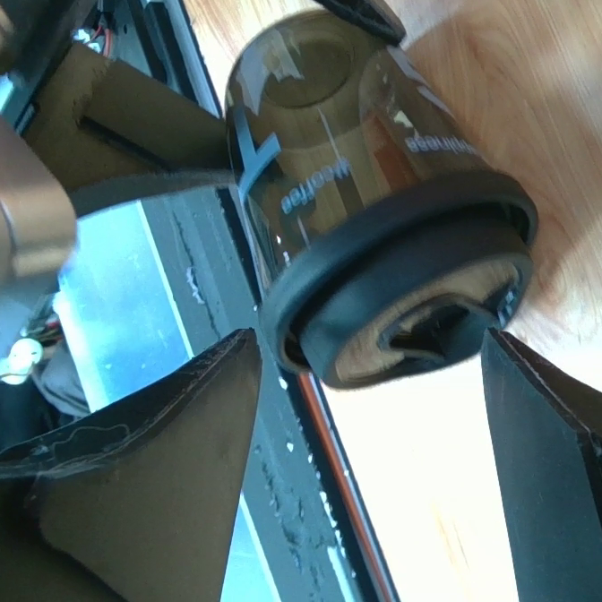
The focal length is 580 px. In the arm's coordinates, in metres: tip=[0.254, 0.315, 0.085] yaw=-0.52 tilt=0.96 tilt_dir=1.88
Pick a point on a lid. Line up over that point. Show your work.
Lid: at (397, 280)
Where the gripper would land: (377, 340)
Gap right in the picture ~ 0.008 m
Gap up in the picture ~ 0.017 m
Picture right, in the arm's axes = (cos(yaw), sin(yaw)) = (cos(-0.52), sin(-0.52)) = (0.868, -0.497)
Picture up, in the arm's axes = (-sin(yaw), cos(yaw)) = (0.497, 0.868)
Move = gap right * picture right + gap up * picture up = 0.008 * (0.868, -0.497) + 0.017 * (0.497, 0.868) = (0.015, 0.011) m
Goal = tip + move = (0.254, 0.315) + (0.015, 0.011) = (0.269, 0.326) m
Distance to move = sqrt(0.015**2 + 0.011**2) = 0.019 m
Lined up before moving (within 0.02 m)? 0.019 < 0.02, so yes
